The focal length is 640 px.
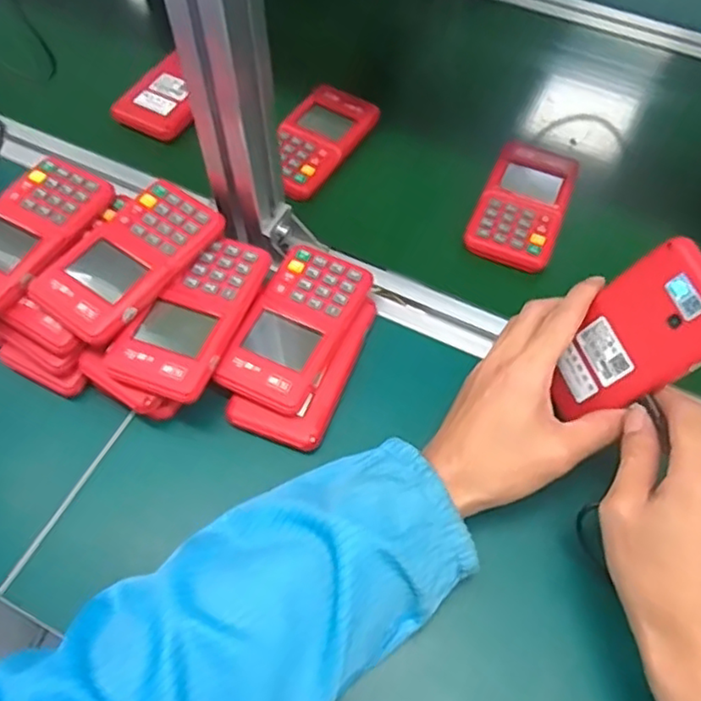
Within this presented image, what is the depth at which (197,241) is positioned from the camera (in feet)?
1.49

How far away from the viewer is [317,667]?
1.108 feet

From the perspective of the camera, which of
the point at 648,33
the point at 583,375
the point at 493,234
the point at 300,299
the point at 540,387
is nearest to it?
the point at 540,387

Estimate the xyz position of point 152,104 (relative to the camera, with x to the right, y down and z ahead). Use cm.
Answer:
(-18.6, -23.1, 60.2)

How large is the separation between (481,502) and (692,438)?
0.392 feet

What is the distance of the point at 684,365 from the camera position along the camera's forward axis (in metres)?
0.36

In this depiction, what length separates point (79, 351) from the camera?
0.44 metres

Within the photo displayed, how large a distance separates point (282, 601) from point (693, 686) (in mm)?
207

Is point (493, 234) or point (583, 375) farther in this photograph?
point (493, 234)

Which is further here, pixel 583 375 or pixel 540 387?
pixel 583 375

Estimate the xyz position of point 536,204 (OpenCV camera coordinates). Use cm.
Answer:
(15.8, -12.4, 54.3)

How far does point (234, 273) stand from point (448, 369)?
0.580 ft

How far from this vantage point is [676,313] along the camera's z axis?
36.3cm

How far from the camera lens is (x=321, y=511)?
365 millimetres

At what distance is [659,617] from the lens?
1.067ft

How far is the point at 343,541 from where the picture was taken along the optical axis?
13.70 inches

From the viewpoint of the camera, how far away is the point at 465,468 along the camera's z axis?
377 millimetres

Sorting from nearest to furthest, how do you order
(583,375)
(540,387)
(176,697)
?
(176,697) → (540,387) → (583,375)

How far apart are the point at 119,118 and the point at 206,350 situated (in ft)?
0.98

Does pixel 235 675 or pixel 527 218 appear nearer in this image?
pixel 235 675

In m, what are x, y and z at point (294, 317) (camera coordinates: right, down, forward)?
(-0.041, -0.024, 0.463)

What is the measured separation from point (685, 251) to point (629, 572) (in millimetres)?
179

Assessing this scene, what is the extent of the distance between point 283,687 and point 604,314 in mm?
285
